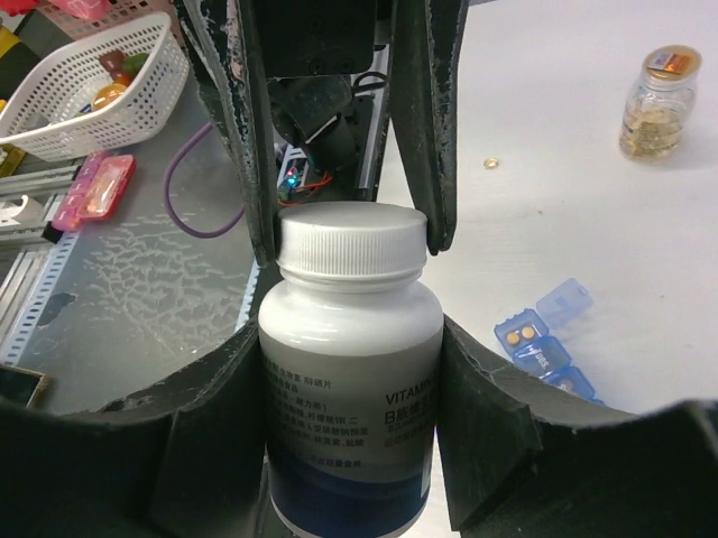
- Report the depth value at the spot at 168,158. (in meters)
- 0.675 m
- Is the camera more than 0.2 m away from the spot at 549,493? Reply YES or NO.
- NO
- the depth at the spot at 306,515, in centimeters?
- 11.3 cm
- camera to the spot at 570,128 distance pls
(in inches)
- 18.0 in
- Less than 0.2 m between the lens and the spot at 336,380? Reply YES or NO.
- YES
